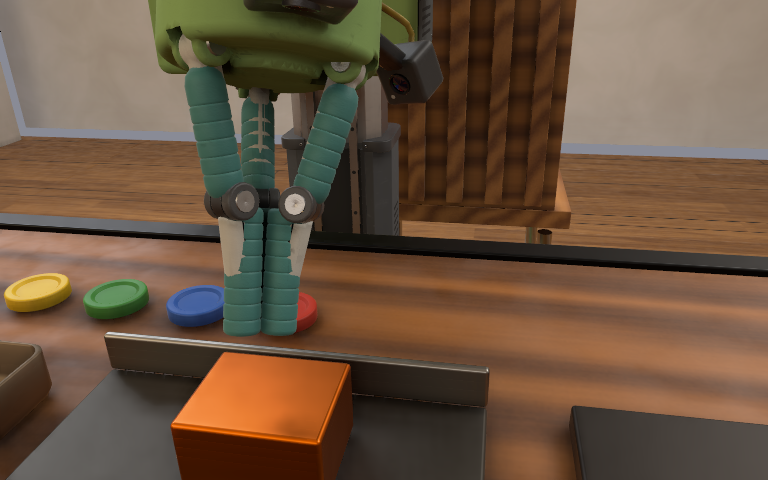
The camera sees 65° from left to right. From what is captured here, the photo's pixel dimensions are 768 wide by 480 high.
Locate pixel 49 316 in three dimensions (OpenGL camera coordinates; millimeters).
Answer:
(-222, -51, -398)

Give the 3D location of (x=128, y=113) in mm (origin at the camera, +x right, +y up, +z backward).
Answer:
(-1940, 960, -4548)

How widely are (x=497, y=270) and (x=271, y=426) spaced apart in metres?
0.26

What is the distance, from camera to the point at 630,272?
1.446 feet

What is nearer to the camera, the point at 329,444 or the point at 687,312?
the point at 329,444

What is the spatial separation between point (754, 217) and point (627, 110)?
1322mm

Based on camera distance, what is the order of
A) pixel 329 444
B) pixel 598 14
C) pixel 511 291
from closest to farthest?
pixel 329 444, pixel 511 291, pixel 598 14

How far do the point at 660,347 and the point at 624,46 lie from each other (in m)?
3.86

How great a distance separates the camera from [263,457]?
0.23 metres

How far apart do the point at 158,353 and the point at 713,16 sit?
413.3 cm

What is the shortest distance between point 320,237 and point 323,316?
11.7 cm

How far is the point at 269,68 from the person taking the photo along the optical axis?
0.689 ft

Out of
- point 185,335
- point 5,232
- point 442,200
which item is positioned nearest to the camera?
point 185,335

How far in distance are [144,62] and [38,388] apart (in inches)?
179.08

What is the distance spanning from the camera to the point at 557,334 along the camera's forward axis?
36.8 centimetres

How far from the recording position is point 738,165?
11.600ft

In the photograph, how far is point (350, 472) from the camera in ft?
0.83

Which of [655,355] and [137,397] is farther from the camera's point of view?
[655,355]

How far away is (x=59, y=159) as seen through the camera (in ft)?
12.83

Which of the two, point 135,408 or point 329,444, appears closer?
point 329,444

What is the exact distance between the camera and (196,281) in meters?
0.44

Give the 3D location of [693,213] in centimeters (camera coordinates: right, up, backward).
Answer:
(148.1, 12.7, -286.6)

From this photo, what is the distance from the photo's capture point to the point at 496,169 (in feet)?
3.47
